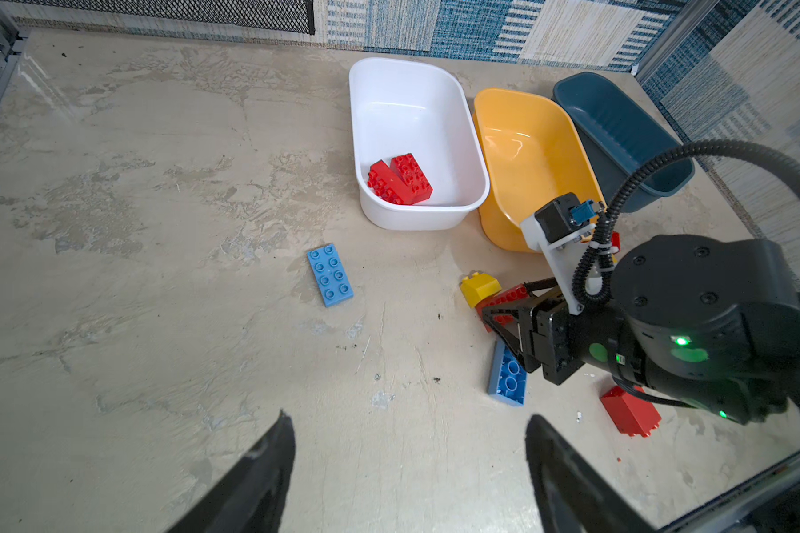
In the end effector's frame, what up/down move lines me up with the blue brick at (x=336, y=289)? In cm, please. down by 8.8 centimeters
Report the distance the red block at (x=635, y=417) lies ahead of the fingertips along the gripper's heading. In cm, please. about 14.6 centimeters
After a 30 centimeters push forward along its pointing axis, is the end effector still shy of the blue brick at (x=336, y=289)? nope
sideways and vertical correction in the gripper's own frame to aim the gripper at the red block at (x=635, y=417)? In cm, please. right by 24.2 centimeters, down by 19.6 centimeters
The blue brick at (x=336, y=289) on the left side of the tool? yep
